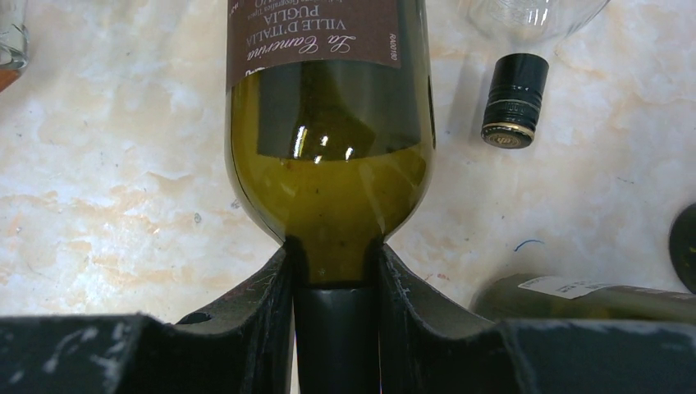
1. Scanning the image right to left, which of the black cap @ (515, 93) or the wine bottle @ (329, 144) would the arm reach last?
the wine bottle
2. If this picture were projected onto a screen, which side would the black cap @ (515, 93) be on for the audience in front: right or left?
right
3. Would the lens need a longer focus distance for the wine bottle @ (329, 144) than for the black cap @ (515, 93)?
no
